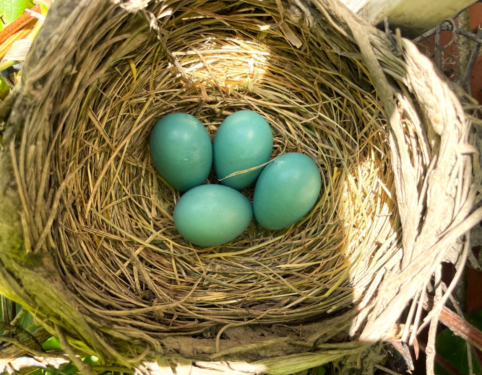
The teal blue egg at <181, 150> measures 2.2 centimeters across.
The Euclidean distance from the glossy egg surface at <212, 215> to the teal blue egg at <181, 150> measures 2.6 centimeters.
A gripper closing on the glossy egg surface at <212, 215> needs an opening of about 2.2 centimeters.
